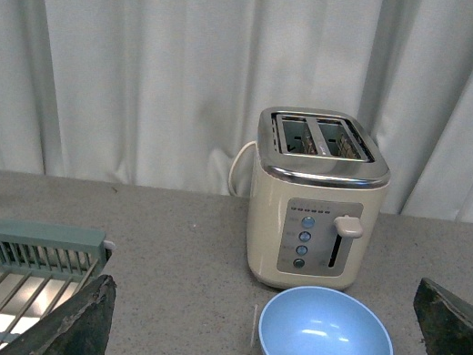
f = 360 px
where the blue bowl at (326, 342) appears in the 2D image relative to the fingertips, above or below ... Below
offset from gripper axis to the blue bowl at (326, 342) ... Right by 10 centimetres, down by 26 centimetres
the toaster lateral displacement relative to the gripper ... Right by 9 centimetres
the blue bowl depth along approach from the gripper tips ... 21 centimetres
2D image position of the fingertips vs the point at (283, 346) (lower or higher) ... Higher
